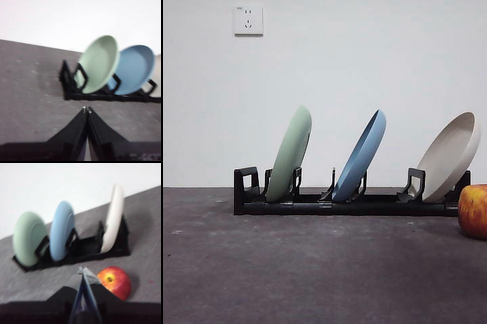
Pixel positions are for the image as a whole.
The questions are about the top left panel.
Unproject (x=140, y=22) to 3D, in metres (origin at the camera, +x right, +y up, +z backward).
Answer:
(0.343, 0.328, -0.881)

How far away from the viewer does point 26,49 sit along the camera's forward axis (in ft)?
2.332

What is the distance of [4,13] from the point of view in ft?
2.225

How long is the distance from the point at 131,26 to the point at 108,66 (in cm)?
53.2

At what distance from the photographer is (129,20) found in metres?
0.855

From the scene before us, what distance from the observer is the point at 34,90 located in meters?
0.478

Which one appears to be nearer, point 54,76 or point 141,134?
point 141,134

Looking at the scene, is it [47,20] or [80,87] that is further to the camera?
[47,20]

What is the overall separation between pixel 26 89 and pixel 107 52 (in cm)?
27.4

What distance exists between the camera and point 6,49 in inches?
26.15

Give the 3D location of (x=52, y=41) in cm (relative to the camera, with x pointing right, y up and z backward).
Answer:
(-14.3, 20.0, -81.0)

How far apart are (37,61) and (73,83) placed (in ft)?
0.691

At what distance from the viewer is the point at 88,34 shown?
844mm

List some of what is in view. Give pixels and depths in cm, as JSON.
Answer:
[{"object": "rack", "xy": [112, 96], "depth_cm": 52.3}, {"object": "green plate", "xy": [100, 62], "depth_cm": 51.8}]

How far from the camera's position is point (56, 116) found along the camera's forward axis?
407mm

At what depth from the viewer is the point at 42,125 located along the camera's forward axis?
0.370m

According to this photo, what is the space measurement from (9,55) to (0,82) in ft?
0.616

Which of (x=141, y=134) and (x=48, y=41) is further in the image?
(x=48, y=41)
